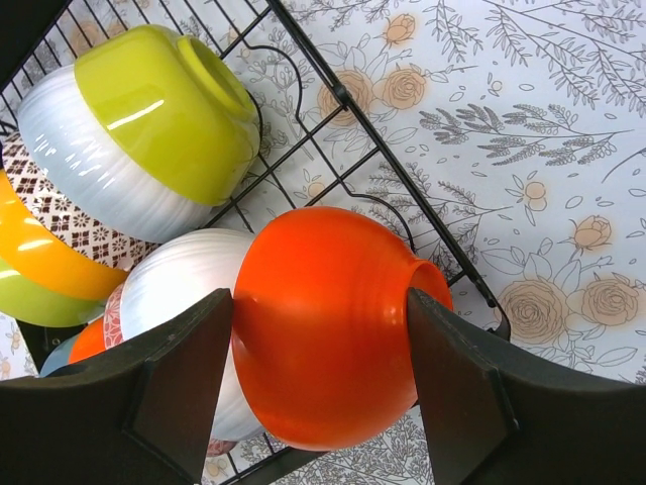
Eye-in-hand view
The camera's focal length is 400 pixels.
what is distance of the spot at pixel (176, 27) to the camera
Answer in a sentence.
I'd estimate 32.1 cm.
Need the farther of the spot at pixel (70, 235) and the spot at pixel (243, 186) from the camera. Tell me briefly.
Looks like the spot at pixel (243, 186).
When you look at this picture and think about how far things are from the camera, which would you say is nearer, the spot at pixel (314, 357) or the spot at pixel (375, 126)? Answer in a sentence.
The spot at pixel (314, 357) is closest.
